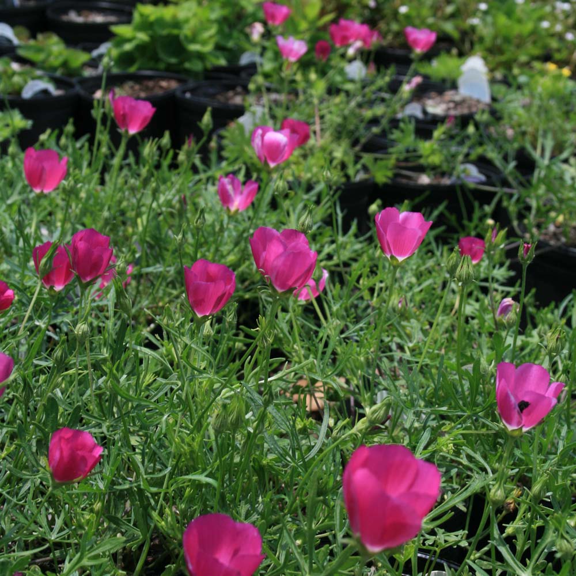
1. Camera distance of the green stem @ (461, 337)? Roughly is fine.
87 centimetres
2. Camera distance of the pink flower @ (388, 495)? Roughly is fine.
62 centimetres
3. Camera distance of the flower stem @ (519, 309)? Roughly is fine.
82 centimetres
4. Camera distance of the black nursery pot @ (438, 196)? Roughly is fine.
140 centimetres
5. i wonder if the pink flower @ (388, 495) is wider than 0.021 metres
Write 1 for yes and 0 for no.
1
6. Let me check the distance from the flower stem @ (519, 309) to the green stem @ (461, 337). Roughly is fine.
6 centimetres
